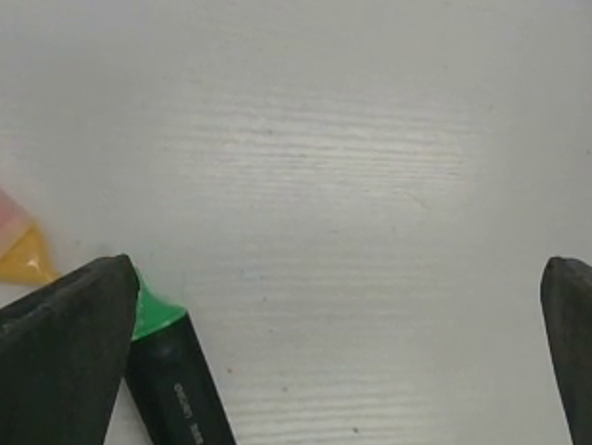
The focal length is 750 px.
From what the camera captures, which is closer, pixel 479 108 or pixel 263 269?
pixel 263 269

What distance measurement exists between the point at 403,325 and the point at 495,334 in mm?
48

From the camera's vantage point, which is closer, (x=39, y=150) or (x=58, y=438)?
(x=58, y=438)

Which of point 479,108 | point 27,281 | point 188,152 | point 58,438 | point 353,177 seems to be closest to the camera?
point 58,438

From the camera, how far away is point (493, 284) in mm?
325

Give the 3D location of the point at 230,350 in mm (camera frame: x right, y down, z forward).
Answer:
(-23, 46, 279)

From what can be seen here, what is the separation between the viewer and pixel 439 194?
0.314 m

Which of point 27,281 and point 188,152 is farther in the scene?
point 188,152

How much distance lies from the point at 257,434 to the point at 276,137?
11.1 cm

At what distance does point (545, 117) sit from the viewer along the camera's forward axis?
0.336 meters

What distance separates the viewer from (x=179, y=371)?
10.15 inches

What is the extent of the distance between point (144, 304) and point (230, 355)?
0.133 ft

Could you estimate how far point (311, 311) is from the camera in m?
0.291

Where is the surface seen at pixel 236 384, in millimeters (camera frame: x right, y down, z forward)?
(-21, 59, 280)

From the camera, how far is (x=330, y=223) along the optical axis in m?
0.294

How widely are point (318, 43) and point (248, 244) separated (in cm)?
8.3

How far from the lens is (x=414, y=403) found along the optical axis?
0.310 metres

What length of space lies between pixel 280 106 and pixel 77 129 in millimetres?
74

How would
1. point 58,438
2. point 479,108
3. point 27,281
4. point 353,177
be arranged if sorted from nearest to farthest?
1. point 58,438
2. point 27,281
3. point 353,177
4. point 479,108

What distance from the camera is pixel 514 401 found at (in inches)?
12.96

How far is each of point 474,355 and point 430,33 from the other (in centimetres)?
13.9

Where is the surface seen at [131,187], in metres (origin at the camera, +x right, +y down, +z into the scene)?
(-0.056, -0.012, 0.265)

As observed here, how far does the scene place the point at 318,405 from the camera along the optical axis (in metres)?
0.293
